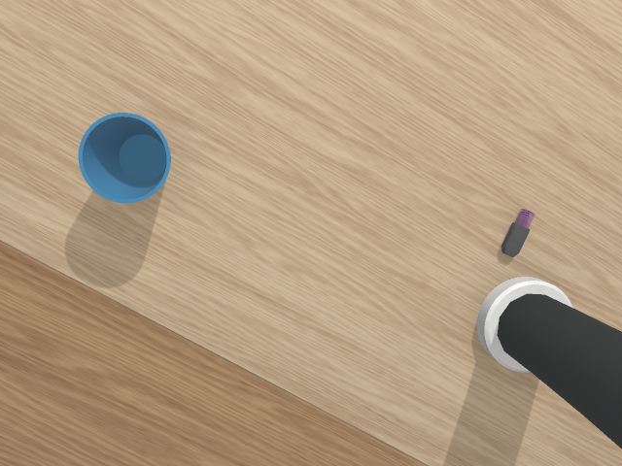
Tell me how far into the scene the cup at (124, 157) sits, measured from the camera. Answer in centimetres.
48.9

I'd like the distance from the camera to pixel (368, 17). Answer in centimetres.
50.0

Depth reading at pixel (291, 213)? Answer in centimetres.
51.6

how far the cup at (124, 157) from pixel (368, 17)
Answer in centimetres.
24.7

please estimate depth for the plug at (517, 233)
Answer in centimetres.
53.1

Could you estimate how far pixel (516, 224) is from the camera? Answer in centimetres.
53.1

